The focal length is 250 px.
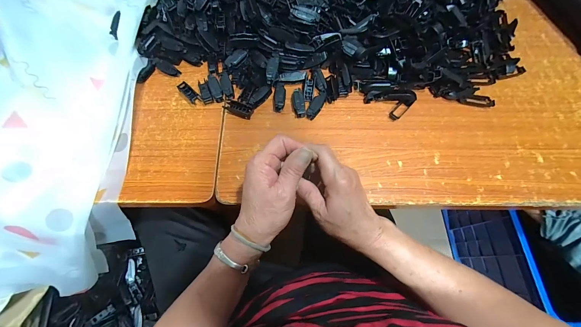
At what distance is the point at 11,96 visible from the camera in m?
0.352

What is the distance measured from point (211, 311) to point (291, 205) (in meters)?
0.135

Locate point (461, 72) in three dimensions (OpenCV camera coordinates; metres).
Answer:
(0.282, -0.149, 0.417)

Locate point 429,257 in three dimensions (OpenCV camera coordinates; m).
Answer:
(0.154, 0.104, 0.281)

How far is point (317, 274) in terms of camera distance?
37.5cm

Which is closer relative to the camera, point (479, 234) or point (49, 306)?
point (49, 306)

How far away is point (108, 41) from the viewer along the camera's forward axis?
1.480ft

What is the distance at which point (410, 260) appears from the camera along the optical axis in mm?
276

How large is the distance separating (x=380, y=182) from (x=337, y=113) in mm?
133

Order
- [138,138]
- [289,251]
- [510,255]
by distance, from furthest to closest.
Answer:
1. [510,255]
2. [289,251]
3. [138,138]

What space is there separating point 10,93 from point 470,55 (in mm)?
726

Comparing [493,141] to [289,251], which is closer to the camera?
[493,141]

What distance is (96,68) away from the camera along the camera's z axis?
1.422 feet

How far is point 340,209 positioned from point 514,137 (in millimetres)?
337

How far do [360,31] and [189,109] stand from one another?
0.320m

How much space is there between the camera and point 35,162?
0.375m

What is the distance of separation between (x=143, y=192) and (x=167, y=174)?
0.134ft

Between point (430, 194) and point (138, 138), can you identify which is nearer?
point (430, 194)

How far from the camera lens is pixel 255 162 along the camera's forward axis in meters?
0.267

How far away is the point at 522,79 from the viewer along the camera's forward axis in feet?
1.465

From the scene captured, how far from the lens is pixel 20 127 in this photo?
1.179 ft

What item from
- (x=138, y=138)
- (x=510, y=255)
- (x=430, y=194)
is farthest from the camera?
(x=510, y=255)

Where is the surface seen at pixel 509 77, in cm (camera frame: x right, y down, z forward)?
(38.9, -15.2, 45.1)
